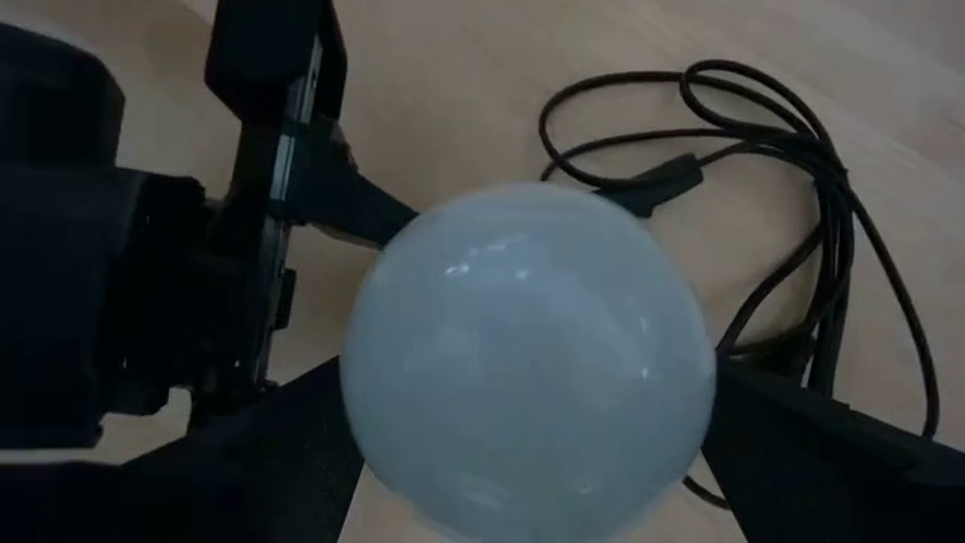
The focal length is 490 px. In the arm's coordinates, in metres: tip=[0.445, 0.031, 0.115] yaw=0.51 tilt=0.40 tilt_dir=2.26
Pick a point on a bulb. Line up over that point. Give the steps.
Bulb: at (528, 359)
Spot straight below the gripper: (532, 358)
Offset right in the picture ≈ -0.002 m
Offset up in the picture ≈ 0.005 m
Picture right, in the arm's axes = (cos(yaw), sin(yaw)) = (cos(0.51), sin(0.51)) = (0.873, 0.488)
Picture up, in the arm's axes = (-sin(yaw), cos(yaw)) = (-0.488, 0.873)
Move = offset right × picture right + offset up × picture up = -0.002 × (0.873, 0.488) + 0.005 × (-0.488, 0.873) = (-0.004, 0.003) m
Goal = tip + move = (0.445, 0.031) + (-0.004, 0.003) = (0.441, 0.034) m
Distance to move = √((-0.004)² + 0.003²) = 0.005 m
Lined up to begin with (within 0.02 m)? 0.005 < 0.02, so yes
